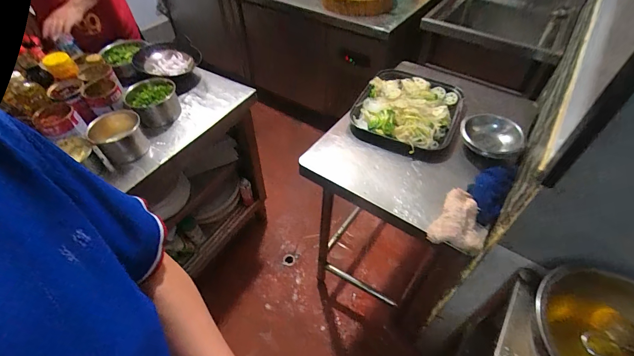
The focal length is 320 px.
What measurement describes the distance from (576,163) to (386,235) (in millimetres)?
1205

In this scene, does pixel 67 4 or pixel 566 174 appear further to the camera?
pixel 67 4

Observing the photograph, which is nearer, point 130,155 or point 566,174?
point 566,174

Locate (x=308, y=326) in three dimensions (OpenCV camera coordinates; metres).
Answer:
(-0.034, 0.641, 1.388)

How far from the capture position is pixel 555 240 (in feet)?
2.113

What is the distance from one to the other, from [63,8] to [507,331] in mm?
1787

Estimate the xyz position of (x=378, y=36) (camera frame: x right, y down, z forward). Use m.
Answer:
(0.309, -0.716, 1.630)

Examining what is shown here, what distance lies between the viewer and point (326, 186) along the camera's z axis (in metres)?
0.883

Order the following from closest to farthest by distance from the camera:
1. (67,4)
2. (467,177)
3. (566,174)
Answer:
(566,174) < (467,177) < (67,4)

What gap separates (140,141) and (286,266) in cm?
89.4

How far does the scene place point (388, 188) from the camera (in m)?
0.836

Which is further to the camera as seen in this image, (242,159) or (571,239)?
(242,159)

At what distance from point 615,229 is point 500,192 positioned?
0.240 meters

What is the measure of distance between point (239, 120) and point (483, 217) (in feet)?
2.963

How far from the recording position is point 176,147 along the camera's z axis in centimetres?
100.8

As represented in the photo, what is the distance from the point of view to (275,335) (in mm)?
1367

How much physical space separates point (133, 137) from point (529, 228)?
42.37 inches

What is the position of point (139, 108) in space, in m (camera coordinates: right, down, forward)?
(-0.569, -0.223, 1.037)

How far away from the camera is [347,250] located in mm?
1663

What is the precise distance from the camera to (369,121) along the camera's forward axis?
99.4cm

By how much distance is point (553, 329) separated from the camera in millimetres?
622

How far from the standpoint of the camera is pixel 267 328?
1.390 meters

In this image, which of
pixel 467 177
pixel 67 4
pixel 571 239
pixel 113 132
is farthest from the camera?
pixel 67 4
